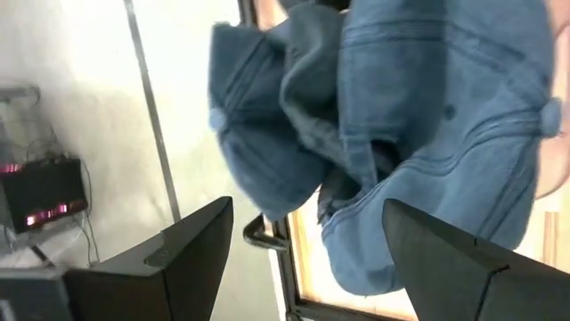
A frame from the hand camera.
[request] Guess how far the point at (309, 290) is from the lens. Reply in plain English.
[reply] The point at (309, 290) lies at roughly 47.3 cm from the camera.
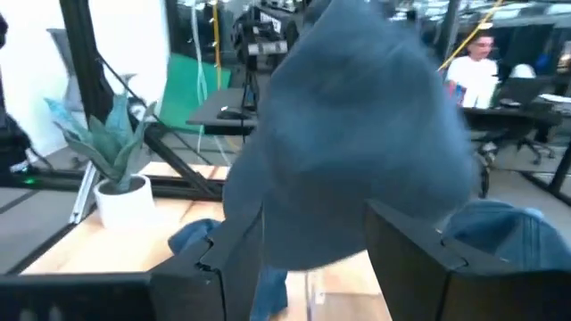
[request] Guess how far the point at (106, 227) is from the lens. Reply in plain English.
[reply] The point at (106, 227) lies at roughly 56.0 cm from the camera.
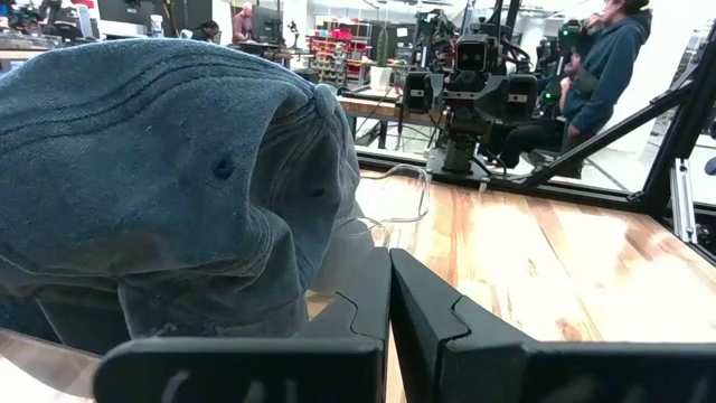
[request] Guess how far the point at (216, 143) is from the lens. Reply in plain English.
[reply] The point at (216, 143) lies at roughly 14.3 cm from the camera.
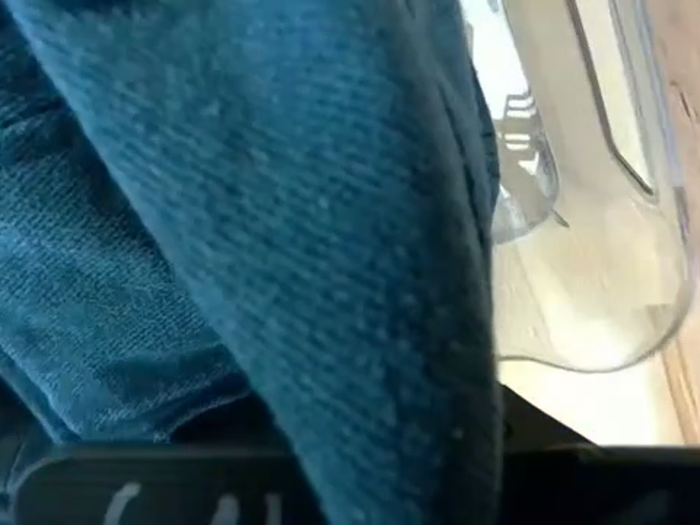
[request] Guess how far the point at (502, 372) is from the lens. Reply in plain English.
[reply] The point at (502, 372) lies at roughly 28.2 cm from the camera.
